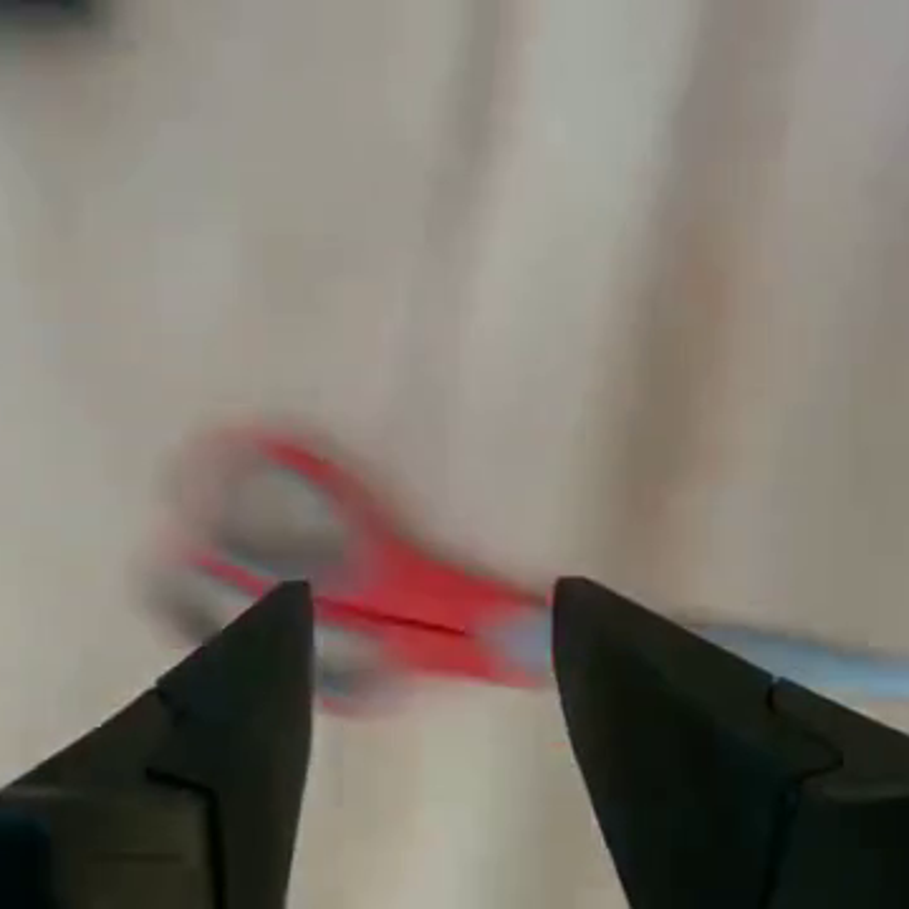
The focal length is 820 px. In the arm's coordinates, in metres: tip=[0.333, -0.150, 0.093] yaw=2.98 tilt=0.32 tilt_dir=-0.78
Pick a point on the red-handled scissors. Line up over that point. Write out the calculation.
Red-handled scissors: pixel (284, 516)
Where the gripper would land: (497, 474)
Error right in the image ≈ -0.058 m
Error up in the image ≈ -0.015 m
Image right, in the arm's axes = (cos(yaw), sin(yaw)) = (cos(2.98), sin(2.98)) = (-0.987, 0.161)
Image up, in the arm's axes = (-sin(yaw), cos(yaw)) = (-0.161, -0.987)
Move = error right × image right + error up × image up = -0.058 × (-0.987, 0.161) + (-0.015) × (-0.161, -0.987) = (0.060, 0.005) m
Target = tip + move = (0.333, -0.150) + (0.060, 0.005) = (0.393, -0.145) m
Length of the move = √(0.060² + 0.005²) = 0.060 m
Lined up before the move (within 0.02 m)? 0.060 ≥ 0.02, so no
